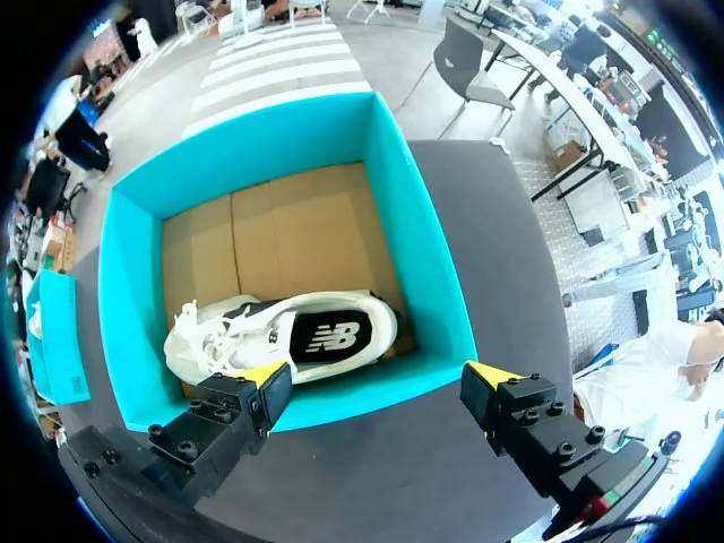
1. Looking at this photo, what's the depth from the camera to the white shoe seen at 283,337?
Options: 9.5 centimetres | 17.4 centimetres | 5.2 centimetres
17.4 centimetres
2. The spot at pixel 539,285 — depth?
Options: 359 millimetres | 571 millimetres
359 millimetres
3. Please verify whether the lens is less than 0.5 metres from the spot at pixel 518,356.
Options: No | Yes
Yes
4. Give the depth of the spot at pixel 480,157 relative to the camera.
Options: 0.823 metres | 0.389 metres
0.389 metres
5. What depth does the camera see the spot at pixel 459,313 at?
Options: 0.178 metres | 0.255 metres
0.178 metres
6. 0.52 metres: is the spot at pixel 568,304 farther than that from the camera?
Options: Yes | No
Yes
